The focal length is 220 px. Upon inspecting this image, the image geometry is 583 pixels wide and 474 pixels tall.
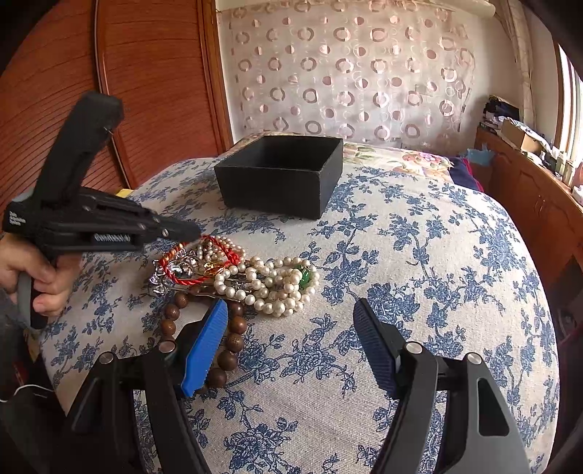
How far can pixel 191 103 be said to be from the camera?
3.235 ft

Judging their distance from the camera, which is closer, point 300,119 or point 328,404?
point 328,404

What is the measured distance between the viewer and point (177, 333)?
14.7cm

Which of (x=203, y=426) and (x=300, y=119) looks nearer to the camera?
(x=203, y=426)

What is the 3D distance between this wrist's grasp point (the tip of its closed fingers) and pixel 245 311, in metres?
0.050

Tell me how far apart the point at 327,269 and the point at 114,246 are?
163 mm

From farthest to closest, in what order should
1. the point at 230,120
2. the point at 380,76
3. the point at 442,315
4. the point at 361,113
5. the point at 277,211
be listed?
the point at 230,120 > the point at 361,113 > the point at 380,76 > the point at 277,211 > the point at 442,315

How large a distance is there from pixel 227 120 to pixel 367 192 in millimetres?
2327

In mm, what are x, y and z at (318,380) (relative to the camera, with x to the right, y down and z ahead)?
(17, 83, 120)

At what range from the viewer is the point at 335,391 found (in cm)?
11.3

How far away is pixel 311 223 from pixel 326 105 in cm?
199.0

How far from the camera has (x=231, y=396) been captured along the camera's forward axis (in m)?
0.115

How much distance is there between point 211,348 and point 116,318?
15.3cm

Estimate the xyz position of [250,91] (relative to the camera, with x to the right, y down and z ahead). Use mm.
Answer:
(-403, -1545, 1835)

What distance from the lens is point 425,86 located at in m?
1.283

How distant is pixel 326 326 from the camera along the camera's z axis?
149 mm

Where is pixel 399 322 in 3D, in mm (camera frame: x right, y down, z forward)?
(79, 55, 142)

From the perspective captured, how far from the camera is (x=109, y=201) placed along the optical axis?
15.1 cm

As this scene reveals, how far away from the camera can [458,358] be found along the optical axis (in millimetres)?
111

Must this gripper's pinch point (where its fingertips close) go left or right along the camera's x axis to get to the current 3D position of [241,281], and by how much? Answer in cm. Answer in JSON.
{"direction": "left", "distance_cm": 3.8}

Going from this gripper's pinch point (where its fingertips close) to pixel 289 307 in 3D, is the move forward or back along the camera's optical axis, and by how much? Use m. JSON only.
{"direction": "forward", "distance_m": 0.024}

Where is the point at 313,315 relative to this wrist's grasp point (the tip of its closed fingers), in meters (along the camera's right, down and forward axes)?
(0.016, 0.013, 0.027)

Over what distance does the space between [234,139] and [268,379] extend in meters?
2.557

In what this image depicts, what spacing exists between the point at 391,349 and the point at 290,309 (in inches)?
3.61

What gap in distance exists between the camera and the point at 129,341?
0.463ft

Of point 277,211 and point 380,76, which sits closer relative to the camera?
point 277,211

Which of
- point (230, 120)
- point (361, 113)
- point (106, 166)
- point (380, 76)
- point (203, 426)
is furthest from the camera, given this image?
point (230, 120)
